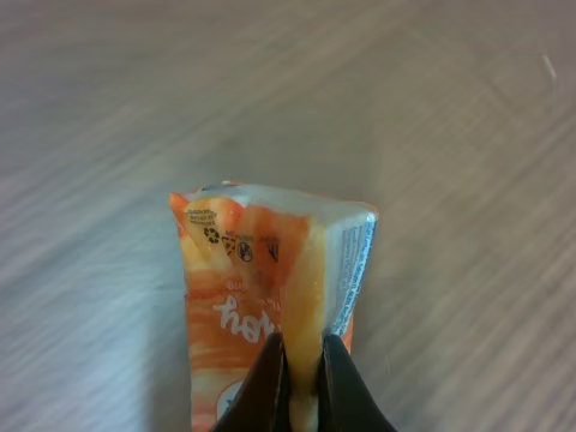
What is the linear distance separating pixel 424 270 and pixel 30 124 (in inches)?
6.40

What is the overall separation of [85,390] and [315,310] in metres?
0.10

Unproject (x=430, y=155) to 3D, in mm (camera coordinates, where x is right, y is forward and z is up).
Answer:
(62, 167, 27)

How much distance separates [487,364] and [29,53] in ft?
0.72

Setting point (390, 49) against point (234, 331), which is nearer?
point (234, 331)

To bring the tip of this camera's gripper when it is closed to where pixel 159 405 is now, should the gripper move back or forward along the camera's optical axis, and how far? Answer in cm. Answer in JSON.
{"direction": "forward", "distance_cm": 4.2}

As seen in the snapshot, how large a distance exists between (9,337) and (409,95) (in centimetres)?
18.0

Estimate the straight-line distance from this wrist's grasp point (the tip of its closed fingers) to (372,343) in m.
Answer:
0.06

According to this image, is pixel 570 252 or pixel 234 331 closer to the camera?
pixel 234 331

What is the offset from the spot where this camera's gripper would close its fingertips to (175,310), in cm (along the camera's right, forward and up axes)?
(-4.4, 4.8, 0.0)

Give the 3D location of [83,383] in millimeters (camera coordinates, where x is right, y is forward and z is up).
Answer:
(-70, 135, -57)

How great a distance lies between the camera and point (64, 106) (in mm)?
151

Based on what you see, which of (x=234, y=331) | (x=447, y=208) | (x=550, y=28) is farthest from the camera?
(x=550, y=28)

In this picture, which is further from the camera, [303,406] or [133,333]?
[133,333]

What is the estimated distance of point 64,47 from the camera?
15.5 centimetres

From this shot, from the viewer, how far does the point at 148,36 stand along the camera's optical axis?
16.0 centimetres

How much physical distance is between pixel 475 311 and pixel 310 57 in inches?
5.06

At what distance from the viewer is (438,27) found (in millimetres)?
180

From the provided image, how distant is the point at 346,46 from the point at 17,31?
0.13m

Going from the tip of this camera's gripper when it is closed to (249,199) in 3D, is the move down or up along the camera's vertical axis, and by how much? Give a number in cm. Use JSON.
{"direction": "up", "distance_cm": 3.8}

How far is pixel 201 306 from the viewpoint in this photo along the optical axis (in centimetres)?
11.0

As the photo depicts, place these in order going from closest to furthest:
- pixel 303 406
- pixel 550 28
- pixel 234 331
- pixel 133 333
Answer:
1. pixel 303 406
2. pixel 234 331
3. pixel 133 333
4. pixel 550 28

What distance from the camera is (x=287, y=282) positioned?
8.4 cm

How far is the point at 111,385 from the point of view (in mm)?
136

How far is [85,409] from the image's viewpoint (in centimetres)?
13.4

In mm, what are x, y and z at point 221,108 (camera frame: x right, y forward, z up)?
(-27, 159, 43)

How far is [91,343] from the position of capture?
0.14 m
